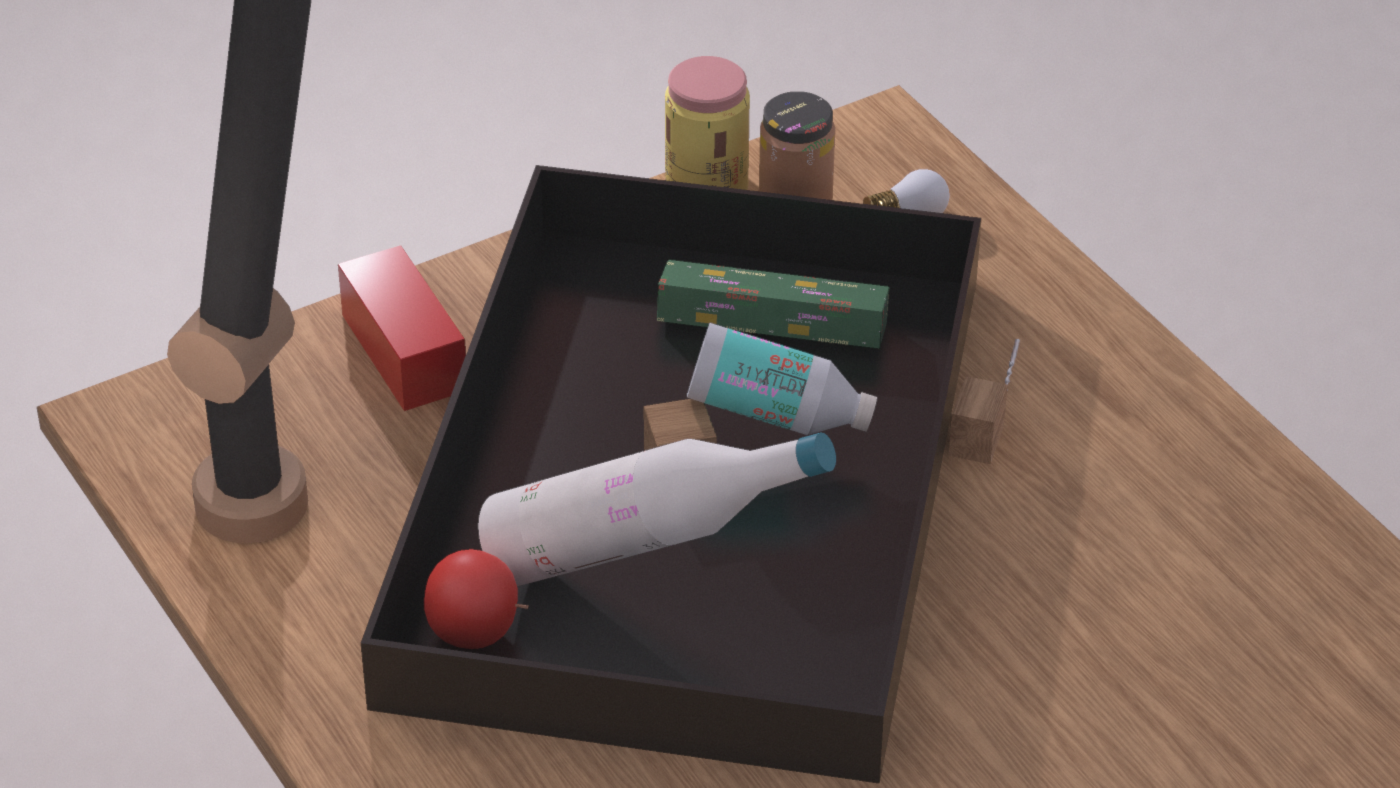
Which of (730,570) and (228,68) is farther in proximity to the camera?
(730,570)

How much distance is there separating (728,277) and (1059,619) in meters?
0.457

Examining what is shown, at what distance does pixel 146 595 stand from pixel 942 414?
3.794 feet

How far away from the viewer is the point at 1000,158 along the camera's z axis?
4.045 meters

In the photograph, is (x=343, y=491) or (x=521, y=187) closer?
(x=343, y=491)

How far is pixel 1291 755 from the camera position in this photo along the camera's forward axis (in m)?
2.476

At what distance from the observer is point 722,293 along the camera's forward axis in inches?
110.60

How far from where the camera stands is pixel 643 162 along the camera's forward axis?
4037 millimetres

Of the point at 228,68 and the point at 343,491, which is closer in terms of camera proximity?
the point at 228,68

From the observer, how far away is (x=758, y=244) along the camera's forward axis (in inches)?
114.26

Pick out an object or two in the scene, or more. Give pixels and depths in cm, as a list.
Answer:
- bottle (775,384): 265.3 cm
- jar (707,123): 289.5 cm

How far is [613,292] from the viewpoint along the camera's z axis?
287.7 cm

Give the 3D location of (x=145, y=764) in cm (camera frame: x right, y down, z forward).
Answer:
(-56.3, 37.6, 329.3)

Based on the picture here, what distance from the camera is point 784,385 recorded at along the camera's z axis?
2653 millimetres

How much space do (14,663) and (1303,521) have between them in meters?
1.427

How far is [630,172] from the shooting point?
4022 mm

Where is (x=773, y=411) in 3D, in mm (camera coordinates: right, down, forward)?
(60, 14, 2661)

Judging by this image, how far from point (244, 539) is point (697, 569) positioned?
1.210ft
